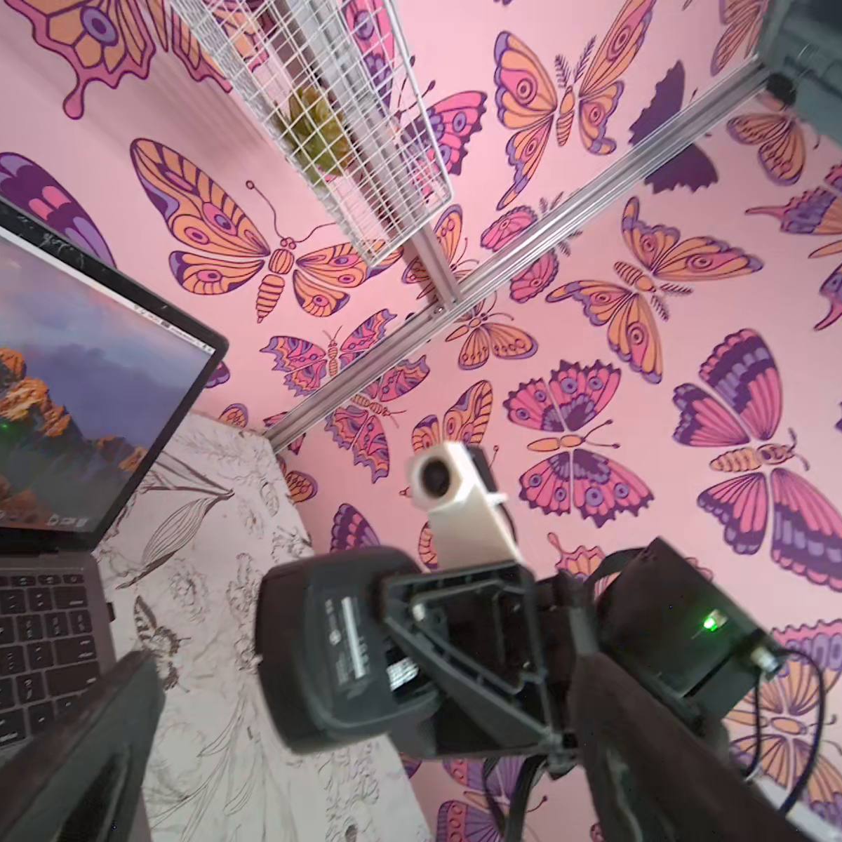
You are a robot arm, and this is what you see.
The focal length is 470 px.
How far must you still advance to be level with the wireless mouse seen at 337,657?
36 mm.
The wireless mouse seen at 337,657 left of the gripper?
Yes.
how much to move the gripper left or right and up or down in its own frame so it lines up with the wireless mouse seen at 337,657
Left 10 mm / down 40 mm.
